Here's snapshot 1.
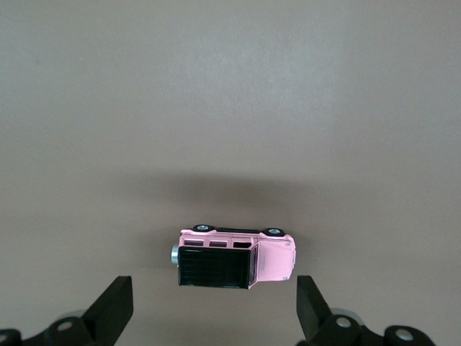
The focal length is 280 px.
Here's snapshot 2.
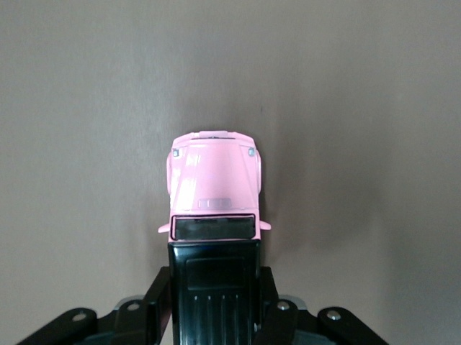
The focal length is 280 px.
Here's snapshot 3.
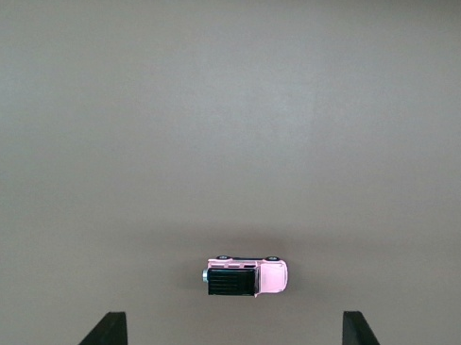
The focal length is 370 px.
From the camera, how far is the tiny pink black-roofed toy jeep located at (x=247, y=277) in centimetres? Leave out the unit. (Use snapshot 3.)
54.3
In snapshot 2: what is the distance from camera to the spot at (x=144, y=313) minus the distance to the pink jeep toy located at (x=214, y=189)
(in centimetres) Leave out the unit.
-3.0
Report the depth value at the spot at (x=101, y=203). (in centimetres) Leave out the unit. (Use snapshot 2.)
17.4
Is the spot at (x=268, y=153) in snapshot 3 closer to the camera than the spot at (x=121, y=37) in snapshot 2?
No
